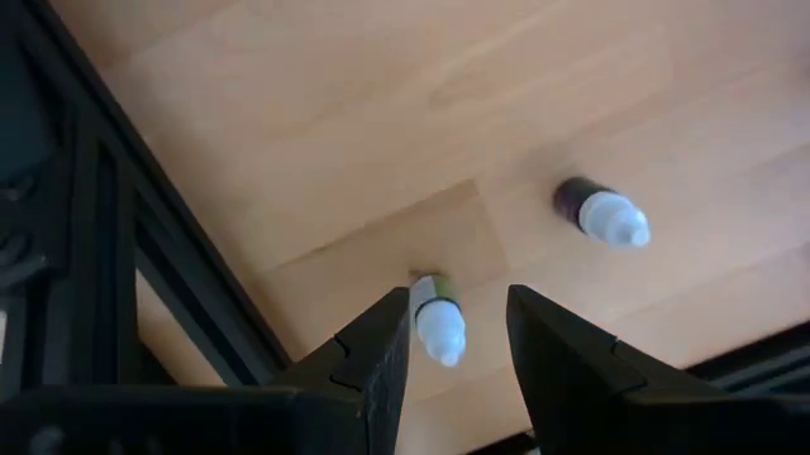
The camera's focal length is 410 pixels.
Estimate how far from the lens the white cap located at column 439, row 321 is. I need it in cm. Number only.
16.0

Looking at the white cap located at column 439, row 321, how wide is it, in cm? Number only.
1.8

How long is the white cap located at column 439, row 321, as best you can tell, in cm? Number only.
2.5

